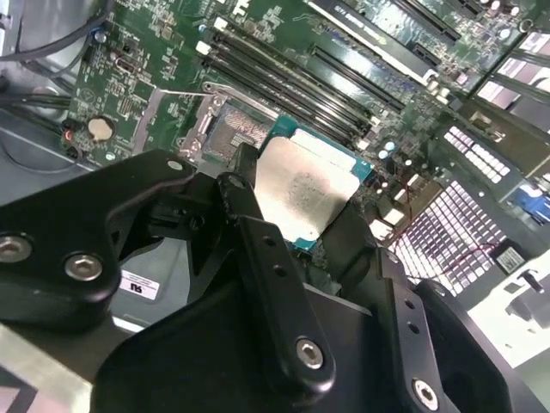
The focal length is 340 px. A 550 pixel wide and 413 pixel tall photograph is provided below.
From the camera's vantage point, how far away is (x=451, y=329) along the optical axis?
0.098 meters

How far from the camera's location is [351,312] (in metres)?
0.089

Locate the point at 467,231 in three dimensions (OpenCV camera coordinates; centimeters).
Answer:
(14.2, 1.9, 24.6)

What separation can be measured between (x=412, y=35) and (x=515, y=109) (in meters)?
0.131

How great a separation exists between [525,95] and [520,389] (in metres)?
0.225

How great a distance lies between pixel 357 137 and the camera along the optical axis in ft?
0.948

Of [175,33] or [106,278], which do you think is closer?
[106,278]

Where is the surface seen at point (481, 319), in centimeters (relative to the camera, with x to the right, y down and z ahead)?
(12.7, 7.0, 20.6)

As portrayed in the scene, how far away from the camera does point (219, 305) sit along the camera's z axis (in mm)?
73

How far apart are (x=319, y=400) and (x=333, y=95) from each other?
25.8cm

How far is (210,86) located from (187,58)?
2.7 cm

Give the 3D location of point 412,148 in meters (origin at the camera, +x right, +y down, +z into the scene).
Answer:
(0.126, -0.051, 0.308)

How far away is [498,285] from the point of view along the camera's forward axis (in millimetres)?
192

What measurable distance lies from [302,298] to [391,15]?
0.252 m

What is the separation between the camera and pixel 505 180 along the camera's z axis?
8.34 inches

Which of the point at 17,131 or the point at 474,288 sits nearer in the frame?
the point at 474,288

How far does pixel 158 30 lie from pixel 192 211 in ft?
0.704

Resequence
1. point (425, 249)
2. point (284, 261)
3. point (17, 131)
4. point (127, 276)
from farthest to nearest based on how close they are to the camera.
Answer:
point (17, 131) → point (425, 249) → point (127, 276) → point (284, 261)

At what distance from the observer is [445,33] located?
25.0cm

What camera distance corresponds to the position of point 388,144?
297 millimetres

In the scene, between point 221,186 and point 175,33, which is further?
point 175,33

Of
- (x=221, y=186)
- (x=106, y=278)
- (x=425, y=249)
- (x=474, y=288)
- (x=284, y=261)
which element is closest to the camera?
(x=106, y=278)

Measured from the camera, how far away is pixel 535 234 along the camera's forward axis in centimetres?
19.4
